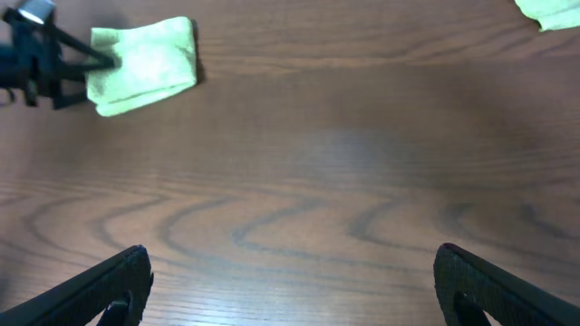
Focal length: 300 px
Forward distance along the gripper's pointing direction, fingertips to the cloth near (151, 50)?
Options: 61.6 centimetres | 37.0 centimetres
37.0 centimetres
Give me the side offset to the cloth near (151, 50), measured from the fingertips.
Options: 19.5 centimetres left | 19.5 centimetres right
19.5 centimetres left
Please report the up or down distance, in the wrist camera image, between the gripper's pointing line and the cloth near (151, 50).
Options: 4.3 centimetres up | 4.3 centimetres down
4.3 centimetres up
